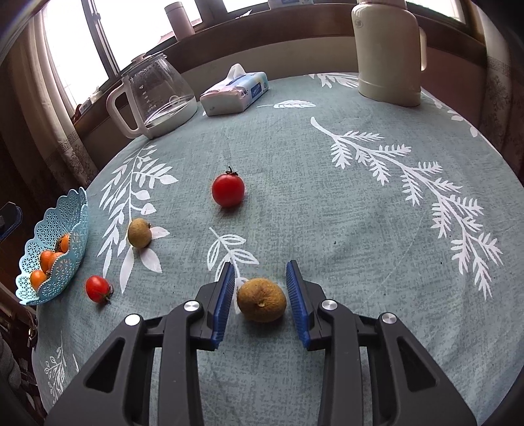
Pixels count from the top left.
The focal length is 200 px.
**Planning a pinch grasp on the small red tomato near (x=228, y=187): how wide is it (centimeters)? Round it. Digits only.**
3

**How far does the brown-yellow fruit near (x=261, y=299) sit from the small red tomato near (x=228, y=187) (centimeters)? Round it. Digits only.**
10

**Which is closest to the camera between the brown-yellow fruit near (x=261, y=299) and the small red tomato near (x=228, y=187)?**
brown-yellow fruit

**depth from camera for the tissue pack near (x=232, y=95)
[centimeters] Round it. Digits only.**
31

